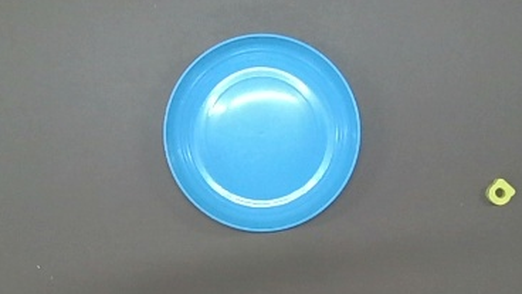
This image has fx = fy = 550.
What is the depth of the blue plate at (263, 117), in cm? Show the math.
True size ≈ 19.8 cm
Edge pixels: (261, 34), (261, 230)
Size in the image = 230 − 34 = 196 px
Distance from the camera = focal length × true size ÷ size in the image = 550 × 19.8 ÷ 196 = 55.6 cm
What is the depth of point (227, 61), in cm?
55.4
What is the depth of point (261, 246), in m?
0.59
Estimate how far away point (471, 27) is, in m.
0.56
